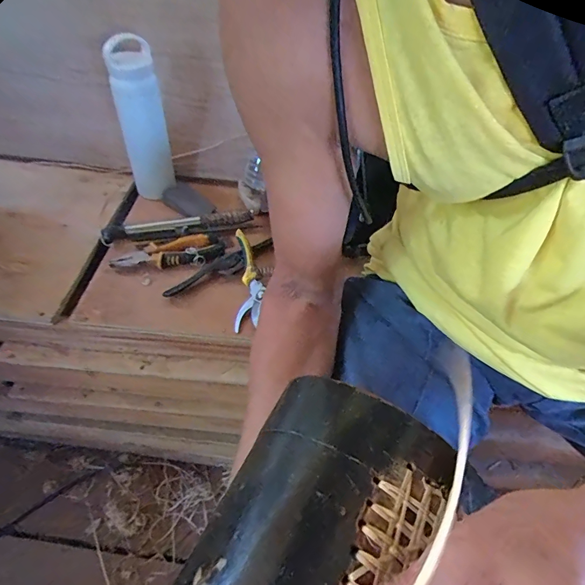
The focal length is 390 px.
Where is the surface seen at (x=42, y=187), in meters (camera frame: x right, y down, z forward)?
(-0.446, -0.188, 0.690)

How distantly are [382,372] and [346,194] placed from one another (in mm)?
187

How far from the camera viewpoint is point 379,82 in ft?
0.676

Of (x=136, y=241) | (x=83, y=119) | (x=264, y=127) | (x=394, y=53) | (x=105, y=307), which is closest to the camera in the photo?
(x=394, y=53)

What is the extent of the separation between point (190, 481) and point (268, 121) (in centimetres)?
62.2

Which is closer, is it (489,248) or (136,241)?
(489,248)

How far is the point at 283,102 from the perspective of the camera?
0.232 metres

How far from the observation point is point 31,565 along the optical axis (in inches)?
22.41

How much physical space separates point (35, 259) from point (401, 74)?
578 millimetres

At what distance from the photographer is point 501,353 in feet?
1.156

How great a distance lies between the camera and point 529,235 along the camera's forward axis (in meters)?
0.256

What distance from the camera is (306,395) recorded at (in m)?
0.273

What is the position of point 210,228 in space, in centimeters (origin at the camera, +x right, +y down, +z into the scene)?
(-12.7, -10.0, 60.2)

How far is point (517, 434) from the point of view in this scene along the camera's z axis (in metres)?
0.550

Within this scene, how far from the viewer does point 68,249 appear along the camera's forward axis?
1.981ft

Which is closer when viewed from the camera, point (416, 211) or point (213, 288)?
point (416, 211)

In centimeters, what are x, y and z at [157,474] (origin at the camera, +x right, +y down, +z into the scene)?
(-23.2, 31.3, 66.5)

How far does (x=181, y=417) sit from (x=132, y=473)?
7.36 inches

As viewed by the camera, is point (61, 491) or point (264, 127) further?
point (61, 491)

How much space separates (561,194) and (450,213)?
0.101 meters

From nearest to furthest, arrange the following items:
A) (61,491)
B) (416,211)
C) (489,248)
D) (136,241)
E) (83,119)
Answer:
(489,248) < (416,211) < (136,241) < (61,491) < (83,119)

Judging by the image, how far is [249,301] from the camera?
0.519m

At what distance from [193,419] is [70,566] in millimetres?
282
